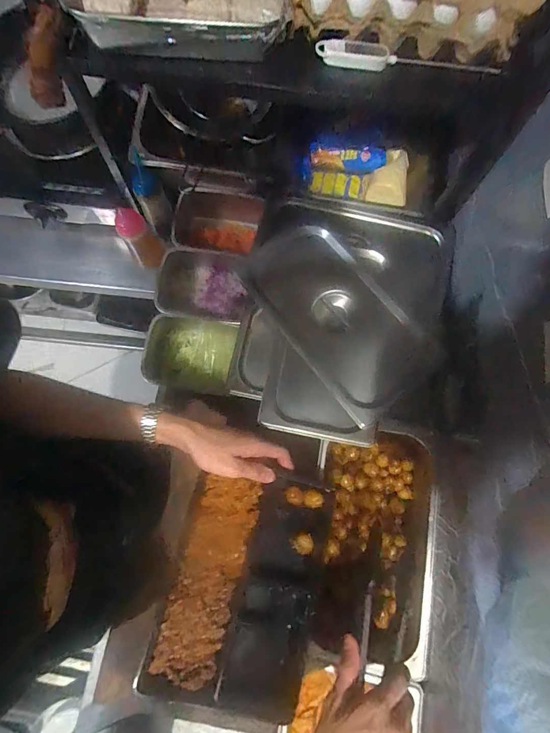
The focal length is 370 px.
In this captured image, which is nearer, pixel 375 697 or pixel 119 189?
pixel 375 697

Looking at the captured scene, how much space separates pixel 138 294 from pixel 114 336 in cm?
95.7

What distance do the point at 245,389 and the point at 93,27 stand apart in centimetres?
46.6

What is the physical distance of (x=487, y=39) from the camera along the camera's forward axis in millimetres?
442

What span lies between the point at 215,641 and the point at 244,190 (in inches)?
28.72

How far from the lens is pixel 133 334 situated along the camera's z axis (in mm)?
1620

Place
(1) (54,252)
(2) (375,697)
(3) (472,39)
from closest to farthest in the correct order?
(2) (375,697), (3) (472,39), (1) (54,252)

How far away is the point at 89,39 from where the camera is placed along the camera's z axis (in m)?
0.432

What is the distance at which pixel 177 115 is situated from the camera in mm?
683

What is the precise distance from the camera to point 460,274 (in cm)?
57.0

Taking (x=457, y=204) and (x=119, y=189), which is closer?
(x=457, y=204)

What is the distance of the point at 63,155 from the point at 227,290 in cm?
40.9

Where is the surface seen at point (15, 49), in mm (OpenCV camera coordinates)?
(-513, -625, 733)

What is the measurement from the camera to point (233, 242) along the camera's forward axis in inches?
29.63

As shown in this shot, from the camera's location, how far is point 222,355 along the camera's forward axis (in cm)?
68.1

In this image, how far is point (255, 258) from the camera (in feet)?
2.056

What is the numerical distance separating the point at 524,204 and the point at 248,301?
0.439 m

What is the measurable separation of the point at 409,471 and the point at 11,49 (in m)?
1.097

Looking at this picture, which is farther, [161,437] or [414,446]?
[414,446]

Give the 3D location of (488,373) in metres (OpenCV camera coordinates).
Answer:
(0.287, 0.009, 0.496)

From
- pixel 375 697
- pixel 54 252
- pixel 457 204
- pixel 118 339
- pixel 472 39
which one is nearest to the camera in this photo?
pixel 375 697

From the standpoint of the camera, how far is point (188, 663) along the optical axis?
0.425 meters

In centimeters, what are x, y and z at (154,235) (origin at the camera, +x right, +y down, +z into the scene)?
(-24.9, -27.2, 77.0)
